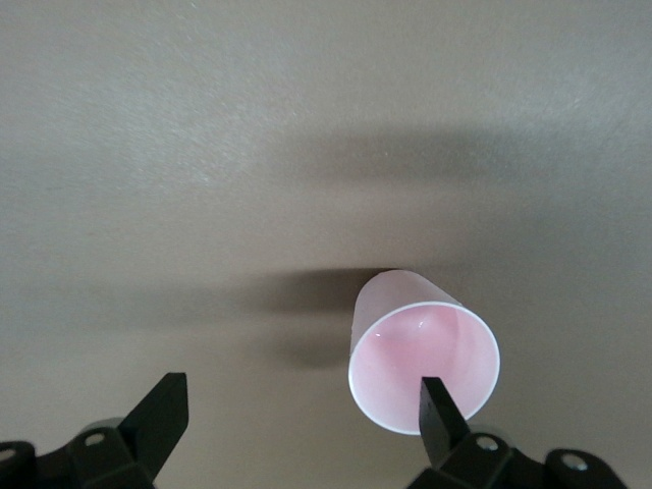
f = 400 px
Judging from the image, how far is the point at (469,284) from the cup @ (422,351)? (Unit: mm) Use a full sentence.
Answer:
Taking depth into account, the point at (469,284) and the cup @ (422,351) are 60 millimeters apart.
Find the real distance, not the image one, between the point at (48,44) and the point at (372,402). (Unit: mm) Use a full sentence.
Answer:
The direct distance between the point at (48,44) and the point at (372,402) works out to 281 millimeters.
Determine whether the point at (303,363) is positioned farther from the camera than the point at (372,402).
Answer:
yes
